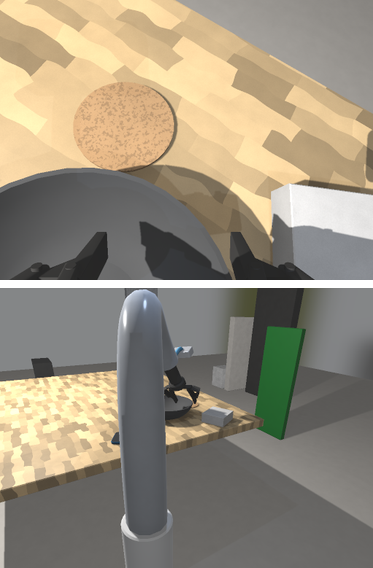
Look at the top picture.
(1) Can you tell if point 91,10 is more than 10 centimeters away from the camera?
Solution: yes
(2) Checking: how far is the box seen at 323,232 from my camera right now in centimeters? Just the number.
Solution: 18.2
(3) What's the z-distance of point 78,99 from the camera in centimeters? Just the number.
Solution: 23.1
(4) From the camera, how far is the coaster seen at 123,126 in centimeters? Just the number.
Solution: 22.3
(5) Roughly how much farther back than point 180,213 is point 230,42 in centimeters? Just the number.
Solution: 12.3
